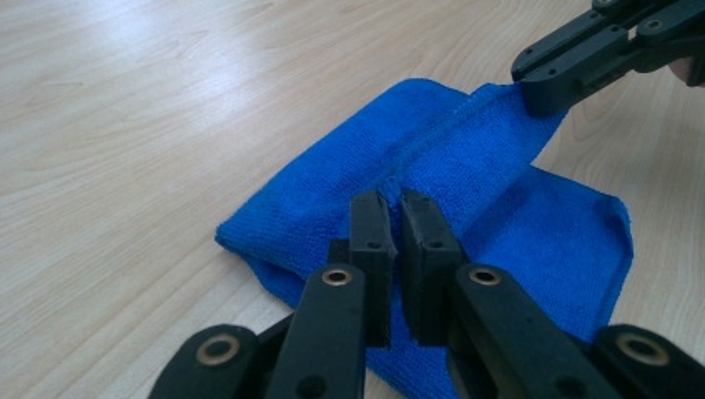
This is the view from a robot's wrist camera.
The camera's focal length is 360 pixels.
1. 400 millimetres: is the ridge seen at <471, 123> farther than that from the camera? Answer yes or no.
No
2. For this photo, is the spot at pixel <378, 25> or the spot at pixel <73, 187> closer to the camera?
The spot at pixel <73, 187>
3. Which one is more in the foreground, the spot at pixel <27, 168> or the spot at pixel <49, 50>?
The spot at pixel <27, 168>
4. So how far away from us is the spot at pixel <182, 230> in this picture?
Around 175 millimetres
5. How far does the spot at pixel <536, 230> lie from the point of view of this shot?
Around 189 millimetres
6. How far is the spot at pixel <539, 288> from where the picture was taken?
Around 170 millimetres
